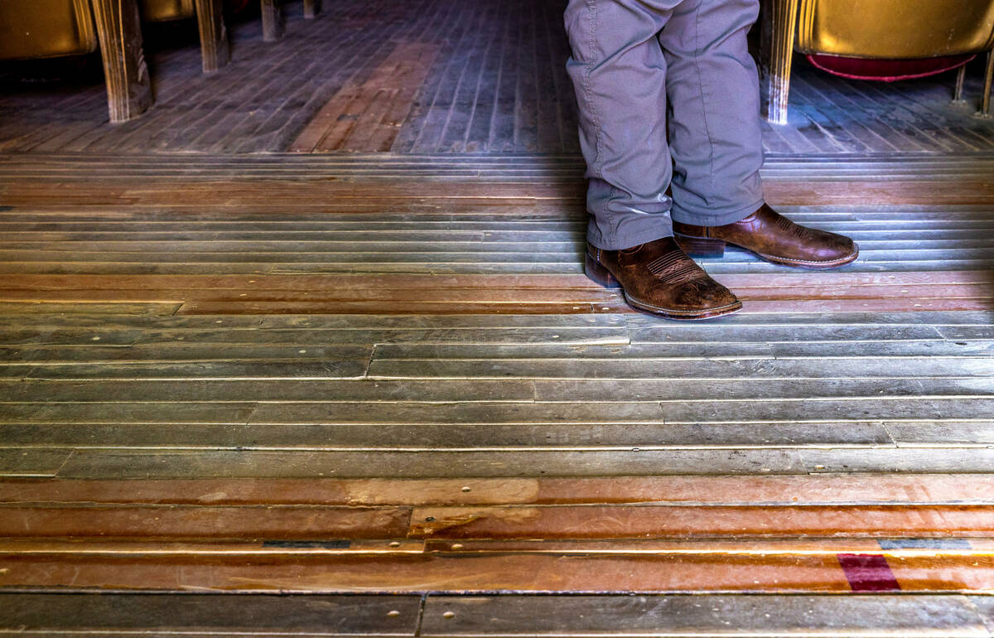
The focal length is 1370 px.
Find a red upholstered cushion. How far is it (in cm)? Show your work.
Position in the image: (886, 65)
Edges: (815, 65), (974, 55)
Span in pixels = √((974 − 815)² + (65 − 55)²) = 159 px
Real span ≈ 36.1 cm
Depth = focal length × real span ÷ span in pixels = 1370 × 36.1 ÷ 159 = 311.1 cm
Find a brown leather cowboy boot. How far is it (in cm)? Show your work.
Position in the image: (769, 242)
Edges: (673, 229), (858, 249)
Span in pixels = √((858 − 673)² + (249 − 229)²) = 186 px
Real span ≈ 28.9 cm
Depth = focal length × real span ÷ span in pixels = 1370 × 28.9 ÷ 186 = 212.9 cm
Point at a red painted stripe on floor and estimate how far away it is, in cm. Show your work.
Position in the image: (868, 572)
Edges: (836, 554), (899, 587)
Span in pixels = √((899 − 836)² + (587 − 554)²) = 71 px
Real span ≈ 7.7 cm
Depth = focal length × real span ÷ span in pixels = 1370 × 7.7 ÷ 71 = 148.6 cm
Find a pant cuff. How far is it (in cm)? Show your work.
Position in the image: (712, 215)
Edges: (673, 218), (762, 204)
Span in pixels = √((762 − 673)² + (218 − 204)²) = 90 px
Real span ≈ 14.1 cm
Depth = focal length × real span ÷ span in pixels = 1370 × 14.1 ÷ 90 = 214.6 cm
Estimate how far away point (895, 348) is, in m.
1.863
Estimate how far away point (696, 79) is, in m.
2.058
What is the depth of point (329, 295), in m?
2.071
